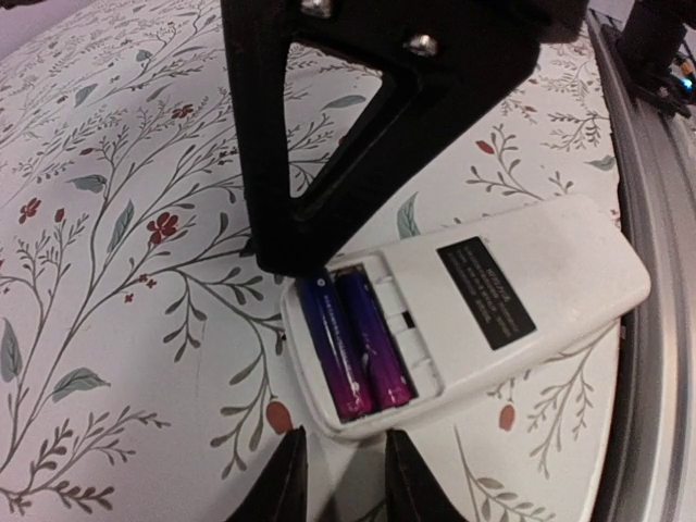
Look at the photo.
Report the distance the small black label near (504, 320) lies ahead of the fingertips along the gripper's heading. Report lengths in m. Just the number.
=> 0.022
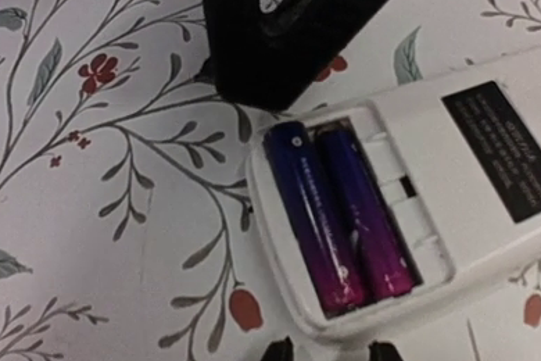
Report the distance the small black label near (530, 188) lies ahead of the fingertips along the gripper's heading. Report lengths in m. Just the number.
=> 0.025
